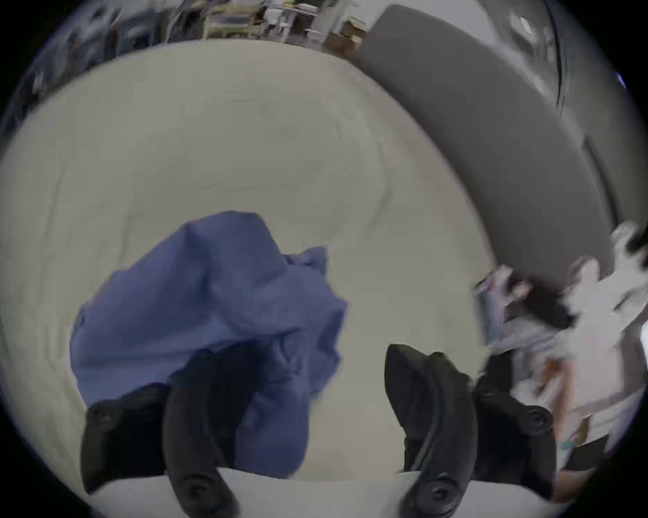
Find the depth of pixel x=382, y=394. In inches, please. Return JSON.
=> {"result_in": 8.1}
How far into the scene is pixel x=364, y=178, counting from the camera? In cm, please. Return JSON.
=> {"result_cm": 30.9}
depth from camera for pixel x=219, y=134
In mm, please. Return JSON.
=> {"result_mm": 212}
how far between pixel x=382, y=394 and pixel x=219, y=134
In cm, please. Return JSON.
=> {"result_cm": 40.8}
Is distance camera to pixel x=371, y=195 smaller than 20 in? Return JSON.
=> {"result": true}
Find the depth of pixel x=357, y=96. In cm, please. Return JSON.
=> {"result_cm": 46.5}
